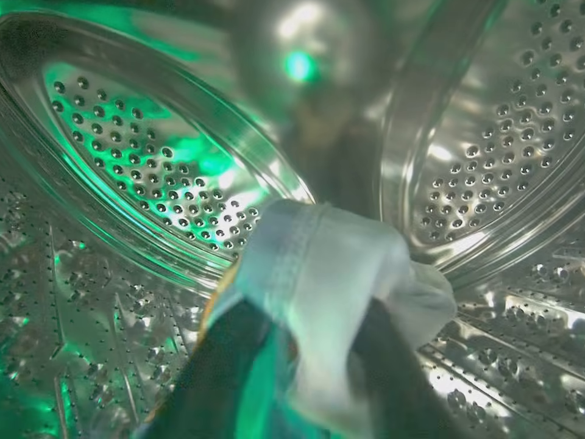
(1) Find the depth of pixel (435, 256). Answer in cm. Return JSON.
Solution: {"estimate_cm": 26.9}
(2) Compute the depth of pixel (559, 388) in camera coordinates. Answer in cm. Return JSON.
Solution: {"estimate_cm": 18.7}
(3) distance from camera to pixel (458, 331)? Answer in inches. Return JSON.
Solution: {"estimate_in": 10.1}
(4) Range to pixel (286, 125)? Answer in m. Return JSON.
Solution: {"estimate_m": 0.232}
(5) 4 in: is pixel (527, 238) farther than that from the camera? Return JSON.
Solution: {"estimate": true}
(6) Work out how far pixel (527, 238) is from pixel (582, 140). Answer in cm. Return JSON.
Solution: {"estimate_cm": 8.5}
